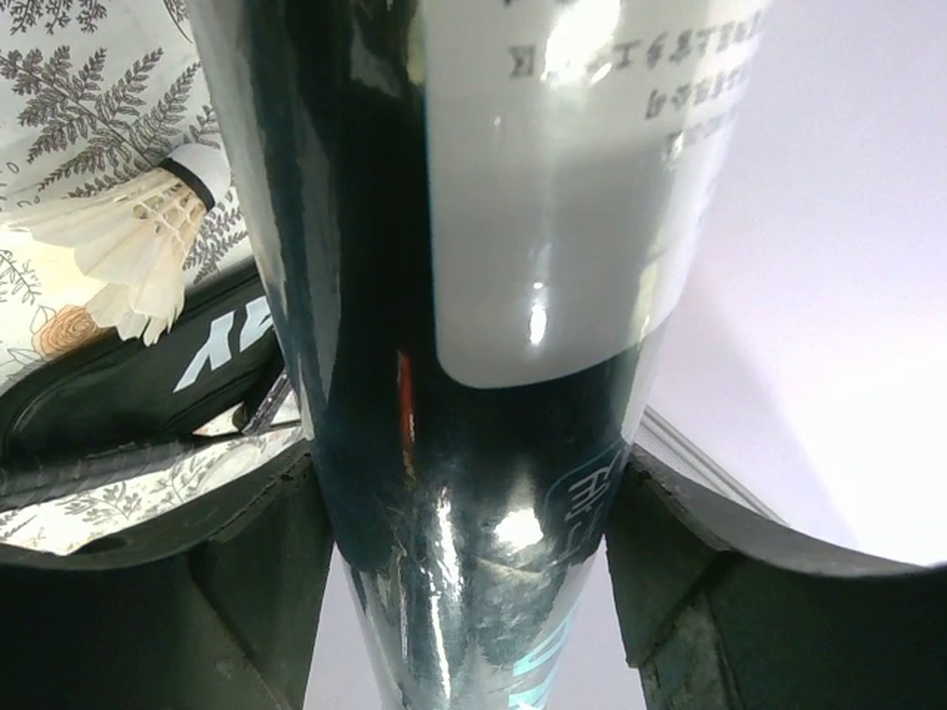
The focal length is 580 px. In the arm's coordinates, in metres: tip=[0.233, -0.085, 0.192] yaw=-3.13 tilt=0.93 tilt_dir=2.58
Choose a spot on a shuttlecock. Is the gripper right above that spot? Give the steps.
Shuttlecock: pixel (129, 235)
Going straight down, the gripper lands at: (34, 45)
Gap right in the image ≈ -0.024 m (measured in the arm's xy plane; from this camera angle, the point appears right of the landing spot)
Gap up in the image ≈ -0.041 m
Image right, in the arm's axes = (cos(yaw), sin(yaw)) = (cos(-3.13), sin(-3.13)) = (-1.000, -0.012)
Image up, in the arm's axes = (-sin(yaw), cos(yaw)) = (0.012, -1.000)
Move = gap right × image right + gap up × image up = -0.024 × (-1.000, -0.012) + (-0.041) × (0.012, -1.000) = (0.024, 0.041) m
Target = tip + move = (0.233, -0.085) + (0.024, 0.041) = (0.257, -0.044) m
Distance to move = √(0.024² + 0.041²) = 0.048 m
Lined up (within 0.02 m)? 0.048 ≥ 0.02, so no
